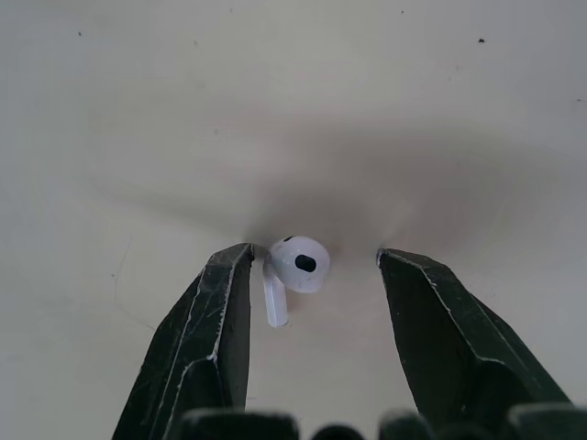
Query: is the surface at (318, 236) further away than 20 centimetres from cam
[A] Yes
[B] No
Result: B
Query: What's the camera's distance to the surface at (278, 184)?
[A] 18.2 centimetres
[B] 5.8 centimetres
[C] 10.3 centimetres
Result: C
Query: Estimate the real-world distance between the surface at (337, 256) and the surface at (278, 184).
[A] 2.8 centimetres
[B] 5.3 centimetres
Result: A
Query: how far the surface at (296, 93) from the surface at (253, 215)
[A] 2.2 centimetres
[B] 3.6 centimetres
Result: B
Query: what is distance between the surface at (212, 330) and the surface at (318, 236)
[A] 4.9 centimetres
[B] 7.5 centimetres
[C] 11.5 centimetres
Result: A
